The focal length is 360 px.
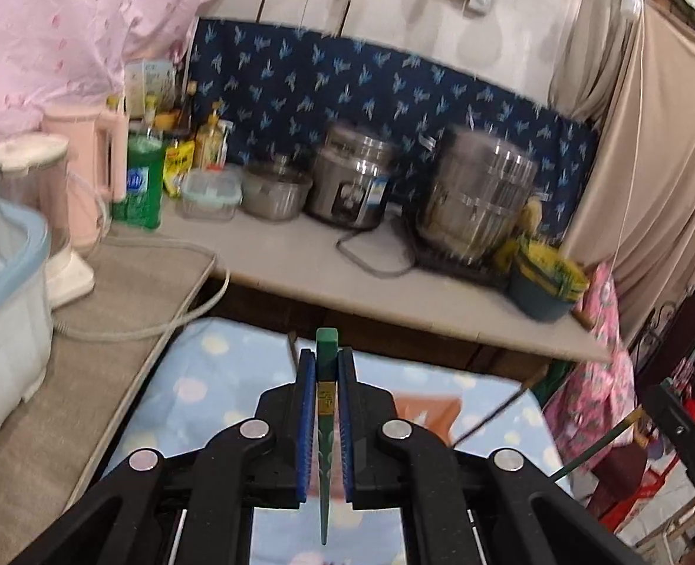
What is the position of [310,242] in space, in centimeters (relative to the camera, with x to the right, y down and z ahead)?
(-8.8, -9.6, 86.8)

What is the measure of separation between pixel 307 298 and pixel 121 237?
386 mm

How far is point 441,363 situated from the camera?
944 millimetres

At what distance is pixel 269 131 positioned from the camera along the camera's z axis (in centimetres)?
112.1

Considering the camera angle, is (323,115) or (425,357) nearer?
(425,357)

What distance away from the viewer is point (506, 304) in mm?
914

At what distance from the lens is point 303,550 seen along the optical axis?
0.323 meters

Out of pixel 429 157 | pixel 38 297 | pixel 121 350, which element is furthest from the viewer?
pixel 429 157

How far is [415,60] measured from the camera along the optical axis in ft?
3.133

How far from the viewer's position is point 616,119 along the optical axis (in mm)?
891

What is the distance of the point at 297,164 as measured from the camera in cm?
117.5

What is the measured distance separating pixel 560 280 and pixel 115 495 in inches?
36.58

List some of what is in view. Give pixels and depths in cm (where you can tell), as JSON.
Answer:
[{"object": "steel steamer pot", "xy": [482, 196], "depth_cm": 81.7}, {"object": "counter", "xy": [325, 259], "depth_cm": 82.5}, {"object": "pale blue spotted cloth", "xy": [219, 394], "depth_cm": 47.5}, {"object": "green chopstick", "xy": [325, 446]}, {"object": "rice cooker", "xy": [354, 189], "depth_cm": 89.9}]

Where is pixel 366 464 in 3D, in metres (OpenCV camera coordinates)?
(0.005, 0.041, 0.074)

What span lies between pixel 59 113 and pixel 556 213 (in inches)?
54.81

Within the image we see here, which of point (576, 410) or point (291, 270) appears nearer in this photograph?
point (291, 270)

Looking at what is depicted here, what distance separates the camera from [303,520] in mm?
356

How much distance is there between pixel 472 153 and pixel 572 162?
22.28 inches
